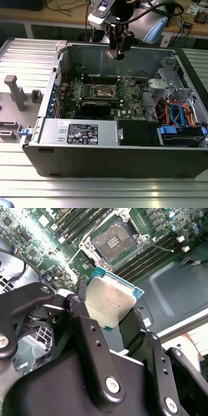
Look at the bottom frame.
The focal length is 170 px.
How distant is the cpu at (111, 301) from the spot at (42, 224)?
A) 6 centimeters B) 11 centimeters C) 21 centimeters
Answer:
C
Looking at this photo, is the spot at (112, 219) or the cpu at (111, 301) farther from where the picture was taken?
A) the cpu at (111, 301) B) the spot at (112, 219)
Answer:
B
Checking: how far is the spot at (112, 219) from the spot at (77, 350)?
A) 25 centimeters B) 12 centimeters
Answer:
A
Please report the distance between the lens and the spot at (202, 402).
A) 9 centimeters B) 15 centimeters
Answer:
A
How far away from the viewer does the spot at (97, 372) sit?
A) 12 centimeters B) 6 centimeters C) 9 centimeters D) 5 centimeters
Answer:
B
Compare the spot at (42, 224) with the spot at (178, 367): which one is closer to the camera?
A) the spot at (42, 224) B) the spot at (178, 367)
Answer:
B
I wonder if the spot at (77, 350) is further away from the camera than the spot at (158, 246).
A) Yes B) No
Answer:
B
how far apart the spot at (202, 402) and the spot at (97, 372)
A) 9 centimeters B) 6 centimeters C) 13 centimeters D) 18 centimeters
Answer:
B
